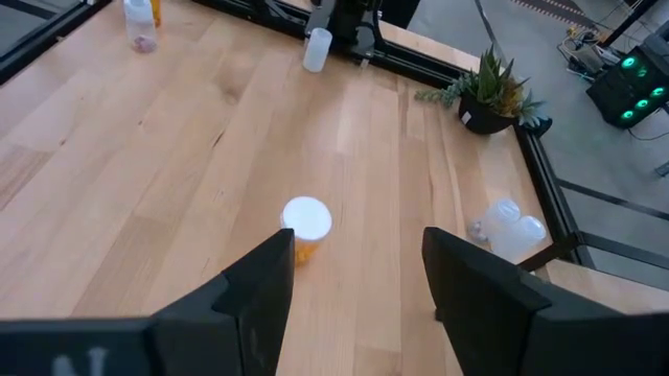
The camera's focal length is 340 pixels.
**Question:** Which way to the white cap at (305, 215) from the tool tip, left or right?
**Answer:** For the white cap at (305, 215), it's left.

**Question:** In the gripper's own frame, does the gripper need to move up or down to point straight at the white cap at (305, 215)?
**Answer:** The gripper should go down.

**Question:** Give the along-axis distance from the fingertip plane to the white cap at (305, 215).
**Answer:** That'd be 0.180m.

